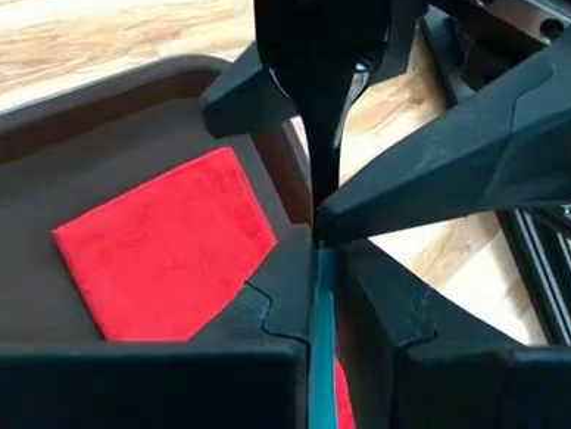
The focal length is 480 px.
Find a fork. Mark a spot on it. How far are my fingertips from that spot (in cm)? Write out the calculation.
Where the fingertips would meet: at (329, 251), depth ≈ 11.0 cm
Fork: at (321, 18), depth ≈ 8.8 cm
Ahead = object depth - fingertip depth = 8.8 - 11.0 = -2.2 cm
Right of the fingertips ≈ -0.3 cm
Down from the fingertips ≈ -4.7 cm
Distance = √(ahead² + right² + down²) = √((-2.2)² + (-0.3)² + (-4.7)²) = 5.2 cm
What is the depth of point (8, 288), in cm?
22.9
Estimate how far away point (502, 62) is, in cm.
14.3
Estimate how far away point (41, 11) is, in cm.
25.9
